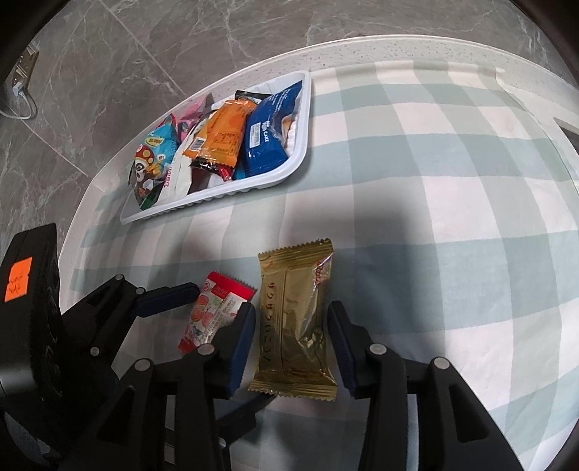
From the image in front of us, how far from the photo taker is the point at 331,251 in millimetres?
124

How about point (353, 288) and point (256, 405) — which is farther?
point (353, 288)

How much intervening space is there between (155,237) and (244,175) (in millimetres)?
139

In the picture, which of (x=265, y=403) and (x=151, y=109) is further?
(x=151, y=109)

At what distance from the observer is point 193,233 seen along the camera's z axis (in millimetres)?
202

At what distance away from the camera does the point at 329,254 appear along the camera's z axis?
12.4 cm

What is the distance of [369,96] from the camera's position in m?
0.19

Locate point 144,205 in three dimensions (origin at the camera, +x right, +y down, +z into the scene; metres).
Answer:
(-0.206, -0.062, 0.260)

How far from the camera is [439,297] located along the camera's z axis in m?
0.10

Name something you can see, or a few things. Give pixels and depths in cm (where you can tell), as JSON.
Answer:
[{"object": "gold snack packet", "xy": [295, 319], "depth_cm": 11.0}, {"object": "grey marble wall", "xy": [144, 54]}]

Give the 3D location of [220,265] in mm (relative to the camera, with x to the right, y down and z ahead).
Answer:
(-57, 14, 173)

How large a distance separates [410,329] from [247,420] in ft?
0.34

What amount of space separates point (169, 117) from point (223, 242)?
179 mm

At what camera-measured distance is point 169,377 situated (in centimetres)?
6.6

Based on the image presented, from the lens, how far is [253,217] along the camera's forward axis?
7.06 inches

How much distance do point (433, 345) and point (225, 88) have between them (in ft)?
1.23

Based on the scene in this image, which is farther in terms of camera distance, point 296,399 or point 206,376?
point 296,399

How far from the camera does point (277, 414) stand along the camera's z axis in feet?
0.36
